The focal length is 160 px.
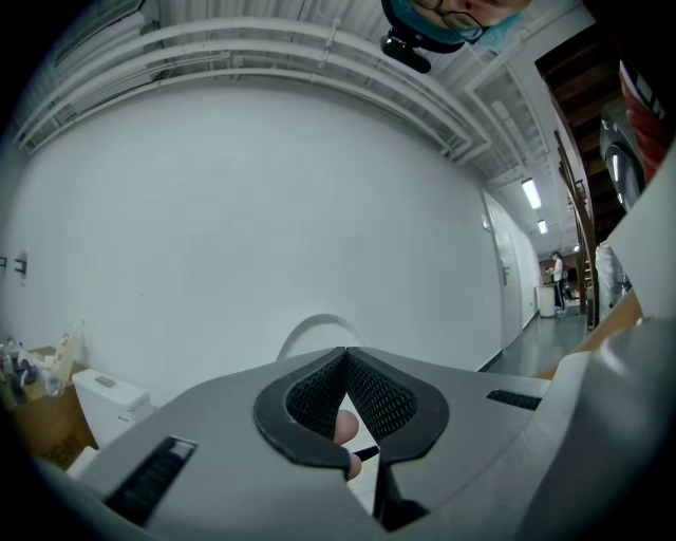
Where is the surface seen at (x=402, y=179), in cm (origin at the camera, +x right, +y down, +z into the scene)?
(42.2, -62.1, 96.2)

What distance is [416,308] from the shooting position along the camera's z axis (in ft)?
2.608

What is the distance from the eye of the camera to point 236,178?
578 millimetres

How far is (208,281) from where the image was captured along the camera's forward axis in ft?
1.592

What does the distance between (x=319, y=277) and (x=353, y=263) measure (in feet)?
0.547

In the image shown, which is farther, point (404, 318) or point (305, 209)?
point (404, 318)

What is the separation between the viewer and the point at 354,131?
89.7 cm

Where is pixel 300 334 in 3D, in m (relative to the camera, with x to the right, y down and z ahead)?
(-0.141, 0.225, 0.523)

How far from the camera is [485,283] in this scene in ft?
3.889

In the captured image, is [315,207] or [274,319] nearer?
[274,319]

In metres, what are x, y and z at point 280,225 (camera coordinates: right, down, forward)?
(-0.249, -0.182, 0.618)

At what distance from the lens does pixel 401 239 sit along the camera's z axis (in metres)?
0.841

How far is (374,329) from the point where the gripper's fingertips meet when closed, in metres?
0.623

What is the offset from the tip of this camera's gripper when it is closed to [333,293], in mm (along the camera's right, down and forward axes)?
(-40, 42, 534)

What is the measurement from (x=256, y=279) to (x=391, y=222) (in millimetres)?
721

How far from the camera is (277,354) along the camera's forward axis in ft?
1.716

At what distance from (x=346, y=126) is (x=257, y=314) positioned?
49.59 inches

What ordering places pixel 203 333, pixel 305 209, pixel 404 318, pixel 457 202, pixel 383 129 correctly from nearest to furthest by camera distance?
pixel 203 333 < pixel 305 209 < pixel 404 318 < pixel 383 129 < pixel 457 202

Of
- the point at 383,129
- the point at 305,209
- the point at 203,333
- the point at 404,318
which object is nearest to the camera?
the point at 203,333

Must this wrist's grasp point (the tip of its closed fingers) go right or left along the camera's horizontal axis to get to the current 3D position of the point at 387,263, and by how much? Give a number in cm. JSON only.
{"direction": "right", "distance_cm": 22.1}

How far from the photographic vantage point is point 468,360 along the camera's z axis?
0.928 meters

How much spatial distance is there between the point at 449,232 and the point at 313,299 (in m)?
1.098

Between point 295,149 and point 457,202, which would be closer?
point 295,149

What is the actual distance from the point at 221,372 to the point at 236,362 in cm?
7.2

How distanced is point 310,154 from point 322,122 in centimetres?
36.5

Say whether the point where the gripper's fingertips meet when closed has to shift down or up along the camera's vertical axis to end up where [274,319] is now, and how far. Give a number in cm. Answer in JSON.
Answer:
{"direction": "down", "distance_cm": 12.9}

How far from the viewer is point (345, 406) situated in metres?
0.480
